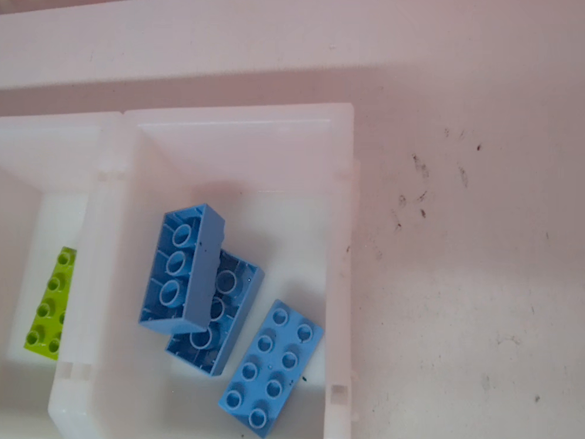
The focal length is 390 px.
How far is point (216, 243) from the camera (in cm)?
22.2
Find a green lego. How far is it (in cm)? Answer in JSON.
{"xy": [43, 338], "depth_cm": 24.3}
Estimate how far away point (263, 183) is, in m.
0.246
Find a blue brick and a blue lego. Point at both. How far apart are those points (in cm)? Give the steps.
Blue brick: at (181, 284), depth ~ 20.6 cm
Blue lego: at (282, 348), depth ~ 21.9 cm
Gap across the image ~ 6.3 cm
Depth gap = 21.9 - 20.6 = 1.3 cm
Distance = sqrt(gap across the image**2 + depth gap**2) = sqrt(6.3**2 + 1.3**2) = 6.4 cm
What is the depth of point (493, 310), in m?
0.227
